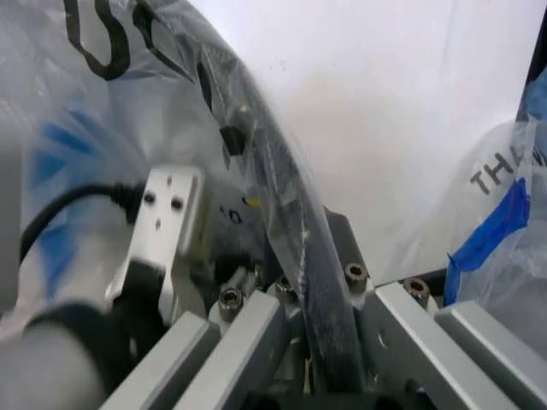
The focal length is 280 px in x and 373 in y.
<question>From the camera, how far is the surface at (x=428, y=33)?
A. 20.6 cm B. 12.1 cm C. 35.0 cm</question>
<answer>C</answer>
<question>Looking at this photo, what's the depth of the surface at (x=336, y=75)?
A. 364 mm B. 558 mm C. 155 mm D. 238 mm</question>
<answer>A</answer>
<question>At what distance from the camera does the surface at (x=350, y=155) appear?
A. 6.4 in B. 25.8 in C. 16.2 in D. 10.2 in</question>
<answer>C</answer>
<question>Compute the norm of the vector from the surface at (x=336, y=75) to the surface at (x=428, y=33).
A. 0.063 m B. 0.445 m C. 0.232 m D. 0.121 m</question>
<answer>D</answer>
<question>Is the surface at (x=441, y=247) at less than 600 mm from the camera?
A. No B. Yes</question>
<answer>B</answer>
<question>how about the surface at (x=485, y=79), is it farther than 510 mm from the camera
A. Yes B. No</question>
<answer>B</answer>
